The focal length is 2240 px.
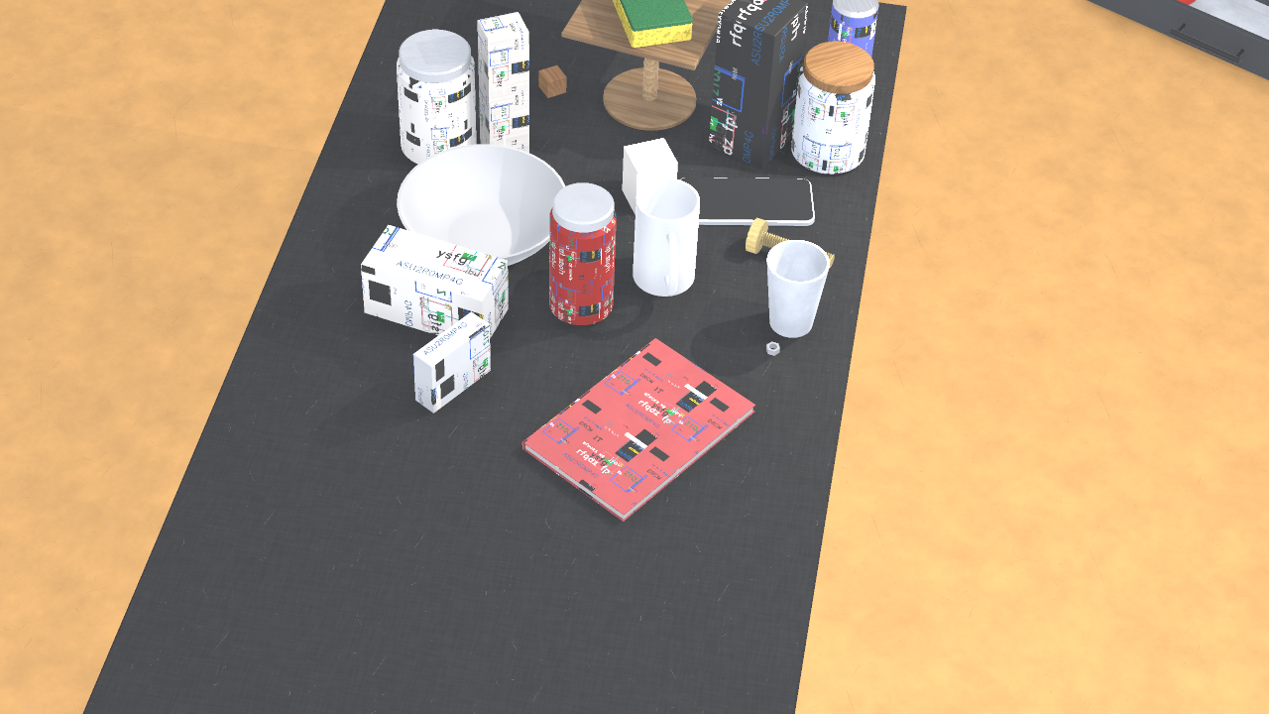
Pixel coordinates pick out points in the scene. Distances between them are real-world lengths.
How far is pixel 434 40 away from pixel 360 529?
604 mm

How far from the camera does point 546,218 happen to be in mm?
2468

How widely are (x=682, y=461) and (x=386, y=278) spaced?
371mm

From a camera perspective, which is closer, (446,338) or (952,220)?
(446,338)

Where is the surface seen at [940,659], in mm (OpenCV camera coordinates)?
(415, 411, 3033)

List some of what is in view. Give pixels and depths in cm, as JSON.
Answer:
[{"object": "jar", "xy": [582, 254], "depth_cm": 230.1}, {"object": "mug", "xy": [665, 236], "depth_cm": 235.5}]

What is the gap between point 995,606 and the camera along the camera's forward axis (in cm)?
309.9

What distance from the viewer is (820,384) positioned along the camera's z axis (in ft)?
7.667

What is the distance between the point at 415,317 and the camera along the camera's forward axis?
236.0 cm

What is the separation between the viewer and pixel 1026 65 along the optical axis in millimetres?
3921

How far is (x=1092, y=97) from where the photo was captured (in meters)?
3.866

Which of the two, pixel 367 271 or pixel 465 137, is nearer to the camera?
pixel 367 271

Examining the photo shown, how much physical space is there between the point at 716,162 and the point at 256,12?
162.4cm

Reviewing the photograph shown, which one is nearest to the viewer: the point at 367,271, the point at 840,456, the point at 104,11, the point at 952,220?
the point at 367,271

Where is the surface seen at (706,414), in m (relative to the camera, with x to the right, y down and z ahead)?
(0.073, 0.058, 2.288)

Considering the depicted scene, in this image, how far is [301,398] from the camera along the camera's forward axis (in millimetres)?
2300

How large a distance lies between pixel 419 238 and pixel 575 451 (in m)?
0.300

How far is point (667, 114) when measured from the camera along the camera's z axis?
2.616 meters
